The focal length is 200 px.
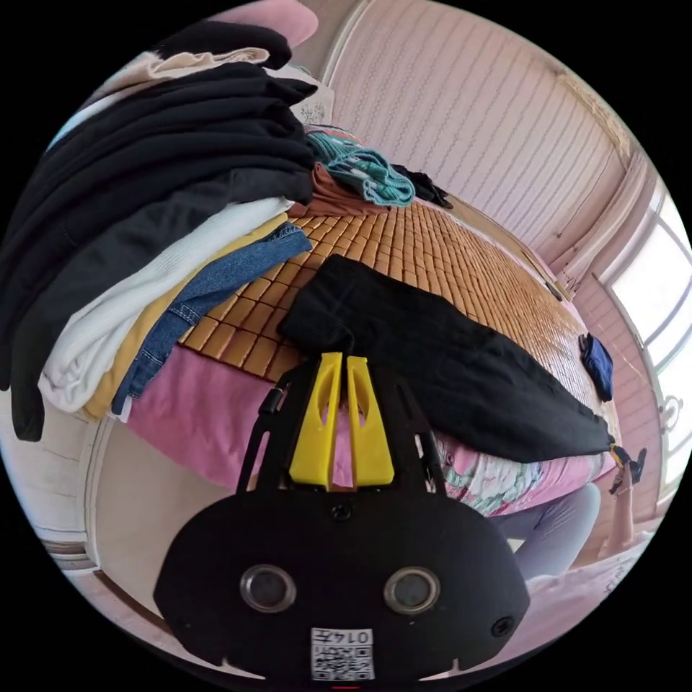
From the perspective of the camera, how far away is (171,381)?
0.584 ft

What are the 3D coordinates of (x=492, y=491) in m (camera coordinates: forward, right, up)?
(0.206, 0.207, -0.197)

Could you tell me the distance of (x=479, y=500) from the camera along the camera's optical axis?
202 mm

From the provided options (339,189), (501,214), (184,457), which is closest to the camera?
(184,457)

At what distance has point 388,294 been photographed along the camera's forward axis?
29.4cm

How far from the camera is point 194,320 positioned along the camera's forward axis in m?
0.19

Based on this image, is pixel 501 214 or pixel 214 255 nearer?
pixel 214 255

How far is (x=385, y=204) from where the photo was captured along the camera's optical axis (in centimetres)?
44.1

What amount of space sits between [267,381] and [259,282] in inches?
6.07

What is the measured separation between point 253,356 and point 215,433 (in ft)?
0.30

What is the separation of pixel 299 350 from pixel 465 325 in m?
0.26

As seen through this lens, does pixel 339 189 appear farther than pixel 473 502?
Yes

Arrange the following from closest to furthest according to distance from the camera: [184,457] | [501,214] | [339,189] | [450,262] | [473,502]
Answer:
[184,457] → [473,502] → [339,189] → [450,262] → [501,214]

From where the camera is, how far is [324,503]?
0.157 ft

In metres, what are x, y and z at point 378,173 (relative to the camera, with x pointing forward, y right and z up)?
(0.362, 0.070, 0.420)

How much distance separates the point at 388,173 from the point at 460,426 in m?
0.54

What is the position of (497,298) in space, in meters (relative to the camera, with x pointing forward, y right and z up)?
(0.470, 0.422, 0.153)

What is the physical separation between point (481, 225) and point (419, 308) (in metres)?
1.39

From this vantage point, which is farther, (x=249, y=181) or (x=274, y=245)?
(x=274, y=245)

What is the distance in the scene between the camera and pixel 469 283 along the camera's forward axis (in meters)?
0.44

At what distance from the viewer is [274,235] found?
0.25m

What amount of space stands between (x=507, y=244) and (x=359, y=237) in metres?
1.36

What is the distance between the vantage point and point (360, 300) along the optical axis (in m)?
0.28
